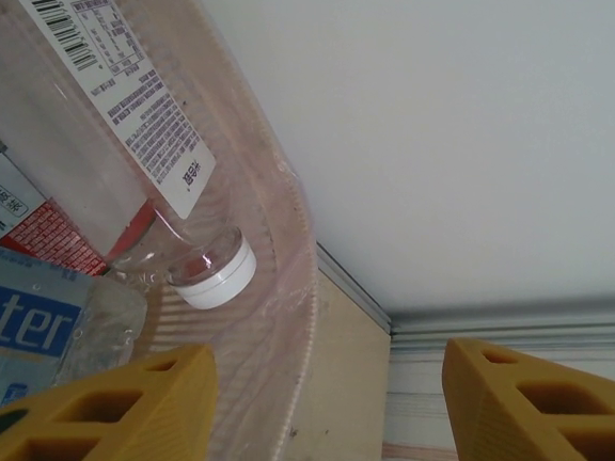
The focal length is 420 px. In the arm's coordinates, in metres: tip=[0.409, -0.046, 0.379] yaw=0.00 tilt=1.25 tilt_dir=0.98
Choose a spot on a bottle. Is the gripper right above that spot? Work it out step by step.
Bottle: pixel (62, 326)
Going straight down, the gripper lands at: (83, 370)
Error right in the picture ≈ -0.012 m
Error up in the picture ≈ 0.012 m
Picture right, in the arm's axes = (cos(yaw), sin(yaw)) = (cos(0.00), sin(0.00)) = (1.000, 0.000)
Picture up, in the arm's axes = (-sin(yaw), cos(yaw)) = (0.000, 1.000)
Move = error right * picture right + error up * picture up = -0.012 * (1.000, 0.000) + 0.012 * (0.000, 1.000) = (-0.012, 0.012) m
Target = tip + move = (0.409, -0.046) + (-0.012, 0.012) = (0.397, -0.034) m
Distance to move = sqrt((-0.012)^2 + 0.012^2) = 0.017 m
Lined up (within 0.02 m)? 0.017 < 0.02, so yes
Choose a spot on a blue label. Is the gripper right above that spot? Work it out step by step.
Blue label: pixel (24, 321)
Going straight down, the gripper lands at: (83, 370)
Error right in the picture ≈ -0.022 m
Error up in the picture ≈ 0.012 m
Picture right, in the arm's axes = (cos(yaw), sin(yaw)) = (cos(0.00), sin(0.00)) = (1.000, 0.000)
Picture up, in the arm's axes = (-sin(yaw), cos(yaw)) = (0.000, 1.000)
Move = error right * picture right + error up * picture up = -0.022 * (1.000, 0.000) + 0.012 * (0.000, 1.000) = (-0.022, 0.012) m
Target = tip + move = (0.409, -0.046) + (-0.022, 0.012) = (0.387, -0.034) m
Distance to move = sqrt((-0.022)^2 + 0.012^2) = 0.025 m
Lined up (within 0.02 m)? 0.025 >= 0.02, so no
